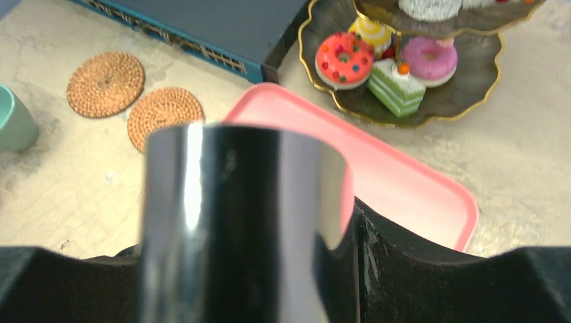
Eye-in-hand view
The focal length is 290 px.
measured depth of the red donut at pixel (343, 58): 33.6 cm
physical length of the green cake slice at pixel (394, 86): 6.9 cm
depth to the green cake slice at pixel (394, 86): 32.3 cm
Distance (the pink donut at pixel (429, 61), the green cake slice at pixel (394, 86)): 6.5 cm
